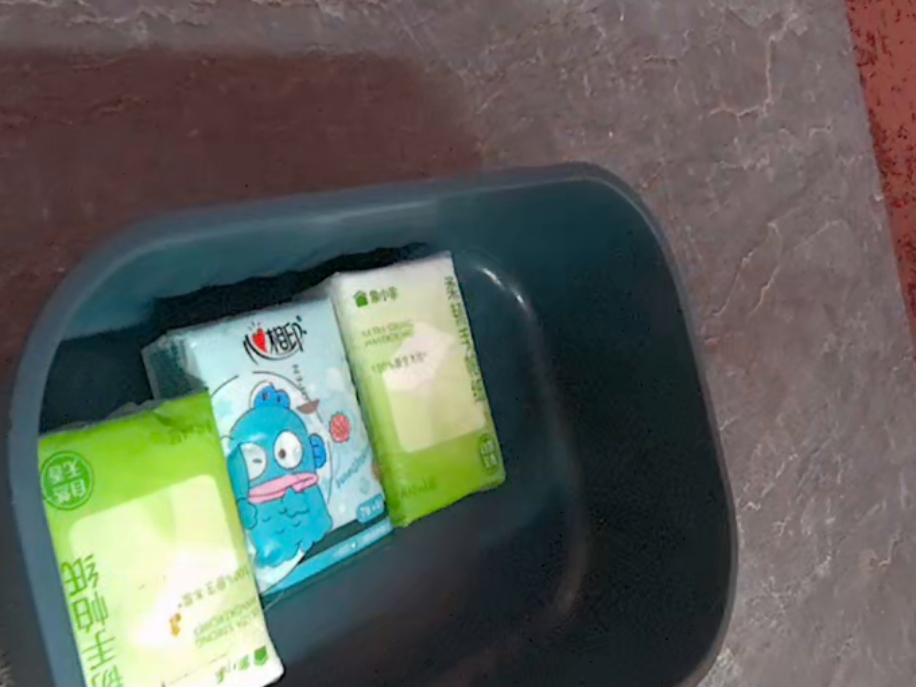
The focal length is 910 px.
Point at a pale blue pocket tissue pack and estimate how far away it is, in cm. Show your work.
Position in the image: (272, 361)
Opposite edges: (231, 319), (325, 569)
Apparent span = √((325 - 231)² + (569 - 319)²) = 267 px
Real span ≈ 6.8 cm
Depth = focal length · real span / apparent span = 910 · 6.8 / 267 = 23.2 cm
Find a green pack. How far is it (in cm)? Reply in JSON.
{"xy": [138, 478], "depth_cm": 21.2}
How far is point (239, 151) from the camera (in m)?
0.288
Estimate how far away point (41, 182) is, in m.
0.244
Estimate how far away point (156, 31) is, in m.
0.273
